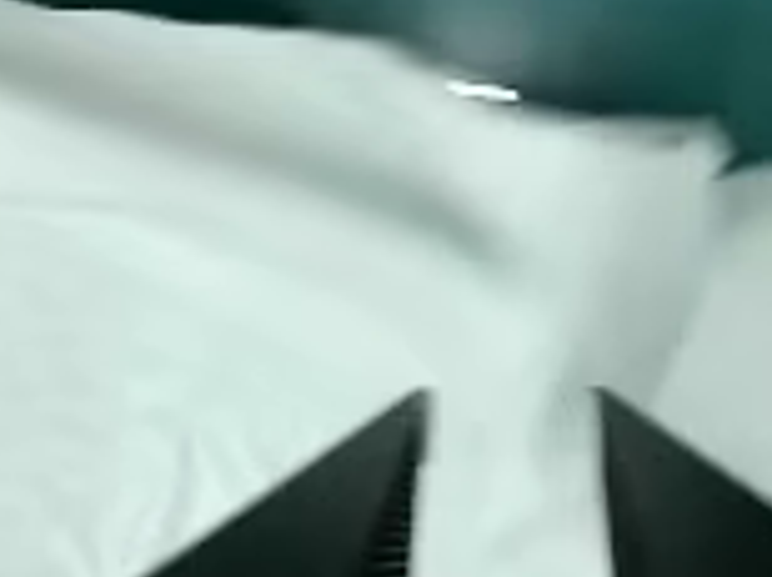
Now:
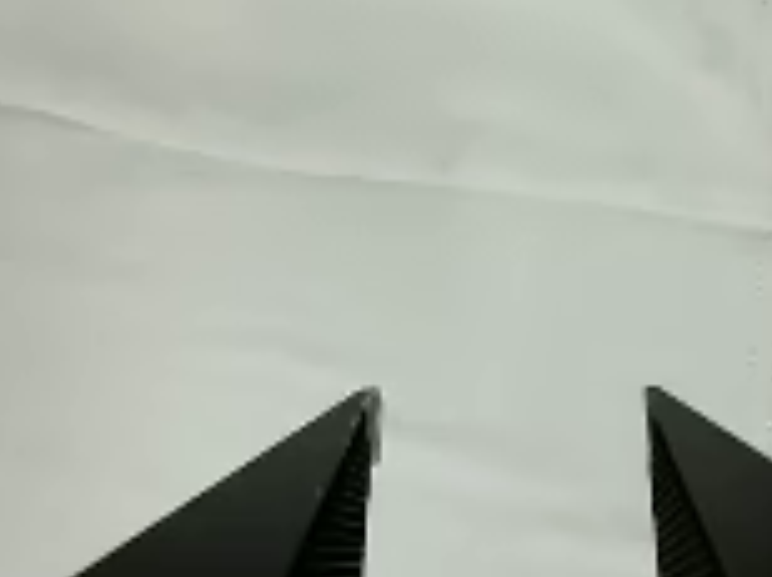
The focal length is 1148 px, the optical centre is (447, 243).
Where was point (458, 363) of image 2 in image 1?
out of view
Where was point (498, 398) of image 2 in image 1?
out of view
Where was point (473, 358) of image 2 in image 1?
out of view
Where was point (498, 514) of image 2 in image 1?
out of view
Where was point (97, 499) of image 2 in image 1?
out of view
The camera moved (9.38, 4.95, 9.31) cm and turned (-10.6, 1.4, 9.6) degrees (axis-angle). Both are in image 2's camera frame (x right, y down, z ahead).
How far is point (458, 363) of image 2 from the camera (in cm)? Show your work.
In image 1: out of view, so can't triangulate
Depth by eye ≈ 31.4 cm
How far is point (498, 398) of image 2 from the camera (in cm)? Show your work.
In image 1: out of view, so can't triangulate
Depth by eye ≈ 31.4 cm
